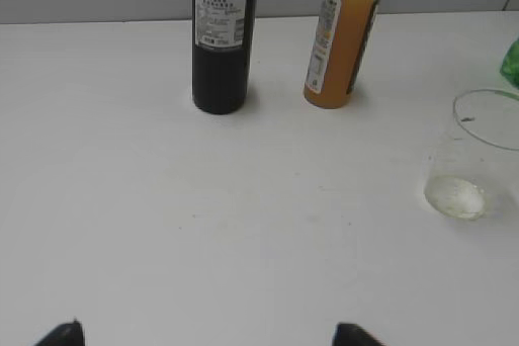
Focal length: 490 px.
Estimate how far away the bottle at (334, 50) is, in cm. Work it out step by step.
True size ~ 4.7 cm
Edge pixels: (314, 46), (361, 56)
Size in pixels = sqrt((361 - 314)**2 + (56 - 46)**2) = 48 px
Depth = focal length * true size / size in pixels = 490 * 4.7 / 48 = 48.0 cm
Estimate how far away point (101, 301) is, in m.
0.366
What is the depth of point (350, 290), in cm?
37.2
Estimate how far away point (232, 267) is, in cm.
38.7
